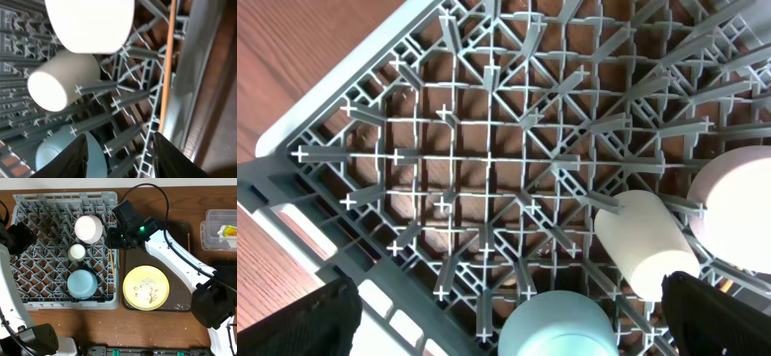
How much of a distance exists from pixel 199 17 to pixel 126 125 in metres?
0.177

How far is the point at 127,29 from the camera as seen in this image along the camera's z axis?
14.9 centimetres

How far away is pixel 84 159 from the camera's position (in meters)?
0.087

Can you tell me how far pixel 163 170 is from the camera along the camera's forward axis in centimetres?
7.6

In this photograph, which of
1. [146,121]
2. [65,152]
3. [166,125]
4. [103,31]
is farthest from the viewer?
[146,121]

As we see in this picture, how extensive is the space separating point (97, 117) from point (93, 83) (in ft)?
0.178

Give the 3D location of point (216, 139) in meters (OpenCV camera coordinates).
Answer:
(0.119, 0.061, 0.195)

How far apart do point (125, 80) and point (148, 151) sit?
0.109 meters

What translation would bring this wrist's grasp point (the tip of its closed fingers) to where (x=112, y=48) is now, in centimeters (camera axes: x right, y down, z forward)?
(-0.5, -7.7, 7.3)

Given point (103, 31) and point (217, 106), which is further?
point (217, 106)

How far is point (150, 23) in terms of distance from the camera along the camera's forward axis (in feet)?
0.704

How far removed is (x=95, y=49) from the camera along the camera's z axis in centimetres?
17.1

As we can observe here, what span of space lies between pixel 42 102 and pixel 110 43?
0.116m

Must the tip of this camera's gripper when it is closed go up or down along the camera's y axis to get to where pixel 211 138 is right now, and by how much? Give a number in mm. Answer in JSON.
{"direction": "down", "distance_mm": 27}

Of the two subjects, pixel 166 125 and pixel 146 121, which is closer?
pixel 166 125

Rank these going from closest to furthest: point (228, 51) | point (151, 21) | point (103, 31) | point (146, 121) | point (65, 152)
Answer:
point (65, 152) < point (103, 31) < point (228, 51) < point (151, 21) < point (146, 121)

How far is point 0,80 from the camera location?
346 mm

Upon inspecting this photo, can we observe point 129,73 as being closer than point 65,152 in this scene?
No

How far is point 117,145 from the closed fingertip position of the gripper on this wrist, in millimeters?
87

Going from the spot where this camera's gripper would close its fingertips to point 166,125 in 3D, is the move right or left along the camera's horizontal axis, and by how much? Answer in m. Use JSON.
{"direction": "right", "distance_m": 0.039}

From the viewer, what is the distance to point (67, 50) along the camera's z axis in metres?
0.232

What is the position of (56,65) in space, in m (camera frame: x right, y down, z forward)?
(-0.077, -0.029, 0.197)

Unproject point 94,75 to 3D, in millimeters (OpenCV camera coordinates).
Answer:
(-35, -19, 236)

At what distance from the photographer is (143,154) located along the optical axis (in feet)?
0.761

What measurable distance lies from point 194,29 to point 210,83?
7.8 cm

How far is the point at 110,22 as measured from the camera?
145 mm

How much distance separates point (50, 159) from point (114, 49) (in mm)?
178
